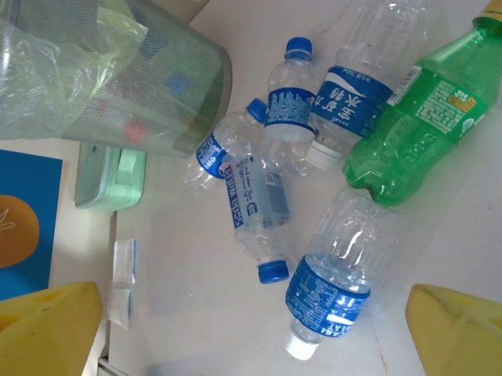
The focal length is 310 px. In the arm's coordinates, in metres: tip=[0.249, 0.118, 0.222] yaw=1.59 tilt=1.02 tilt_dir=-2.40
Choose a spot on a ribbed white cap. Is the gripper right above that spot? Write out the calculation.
Ribbed white cap: at (302, 350)
Going straight down, the gripper lands at: (456, 275)
Gap right in the image ≈ -0.119 m
Gap up in the image ≈ -0.069 m
Image right, in the arm's axes = (cos(yaw), sin(yaw)) = (cos(1.59), sin(1.59)) = (-0.019, 1.000)
Image up, in the arm's axes = (-sin(yaw), cos(yaw)) = (-1.000, -0.019)
Move = gap right * image right + gap up * image up = -0.119 * (-0.019, 1.000) + (-0.069) * (-1.000, -0.019) = (0.071, -0.118) m
Target = tip + move = (0.249, 0.118) + (0.071, -0.118) = (0.320, 0.000) m
Length of the move = sqrt(0.071^2 + (-0.118)^2) = 0.138 m
Lined up (within 0.02 m)? 0.138 >= 0.02, so no
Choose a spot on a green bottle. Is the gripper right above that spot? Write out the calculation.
Green bottle: at (449, 92)
Going straight down, the gripper lands at: (456, 275)
Gap right in the image ≈ 0.026 m (measured in the arm's xy plane; from this camera angle, the point appears left of the landing spot)
Gap up in the image ≈ 0.121 m
Image right, in the arm's axes = (cos(yaw), sin(yaw)) = (cos(1.59), sin(1.59)) = (-0.019, 1.000)
Image up, in the arm's axes = (-sin(yaw), cos(yaw)) = (-1.000, -0.019)
Move = gap right * image right + gap up * image up = 0.026 * (-0.019, 1.000) + 0.121 * (-1.000, -0.019) = (-0.121, 0.024) m
Target = tip + move = (0.249, 0.118) + (-0.121, 0.024) = (0.128, 0.142) m
Length of the move = sqrt((-0.121)^2 + 0.024^2) = 0.123 m
Lined up (within 0.02 m)? 0.123 >= 0.02, so no
